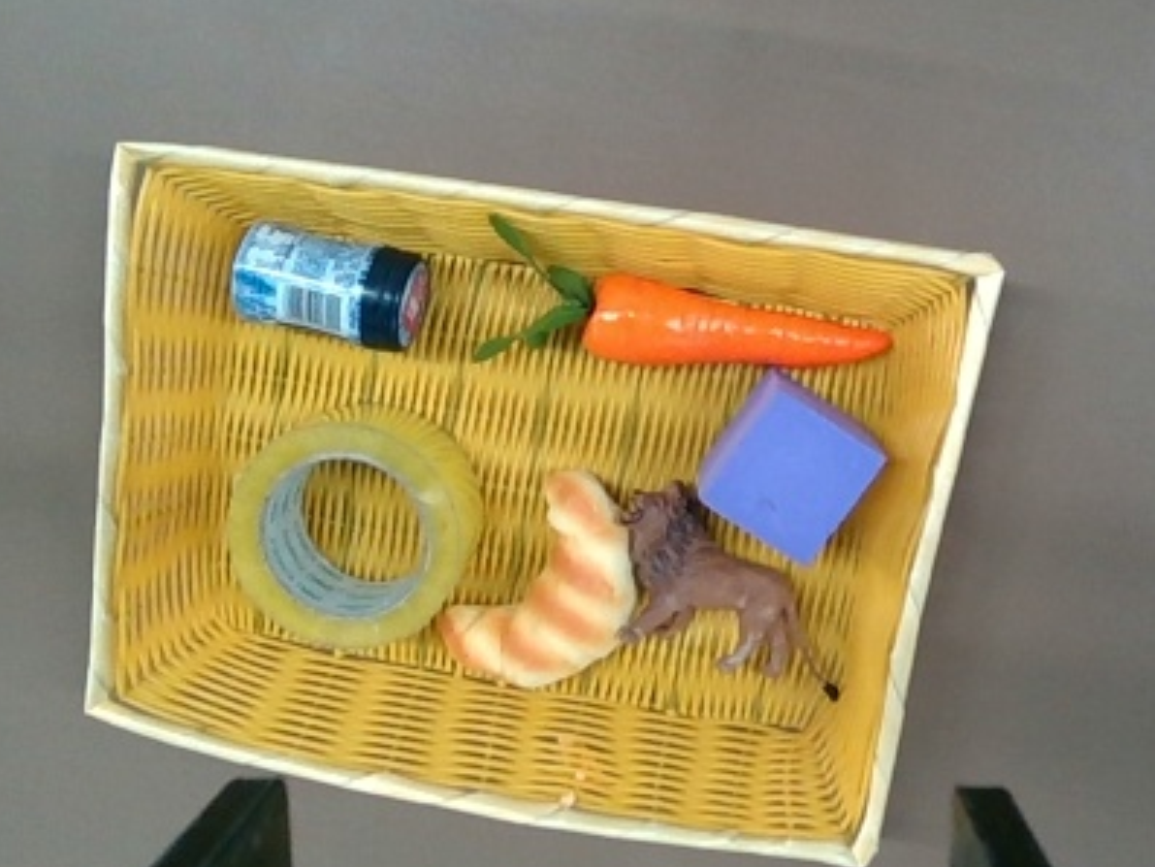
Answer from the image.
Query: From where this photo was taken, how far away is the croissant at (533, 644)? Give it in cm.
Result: Roughly 54.8 centimetres.
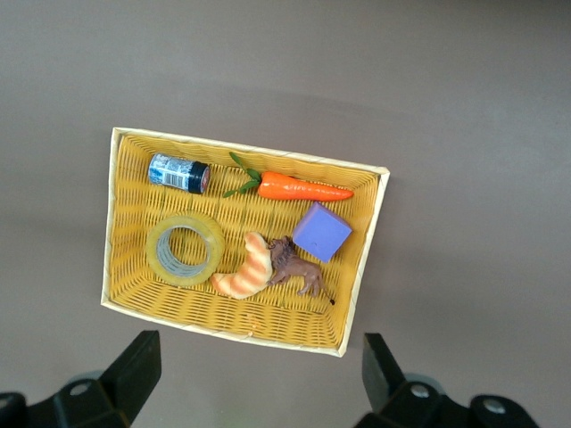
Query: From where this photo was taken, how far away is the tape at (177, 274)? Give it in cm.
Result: Roughly 53.6 centimetres.
